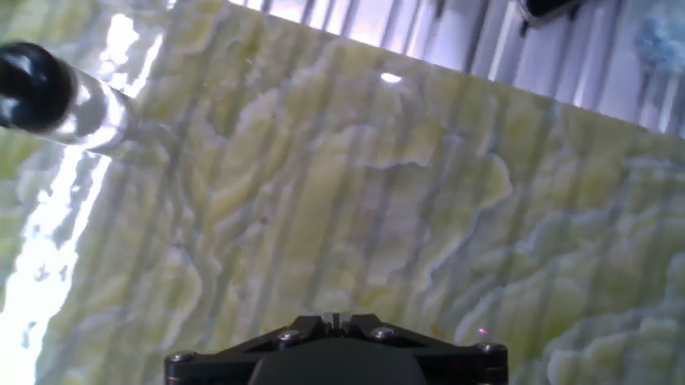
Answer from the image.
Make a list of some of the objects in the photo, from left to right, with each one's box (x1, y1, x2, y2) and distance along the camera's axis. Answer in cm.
black plastic object: [0, 42, 75, 134], 33.9 cm
clear bottle with black cap: [0, 42, 139, 157], 34.2 cm

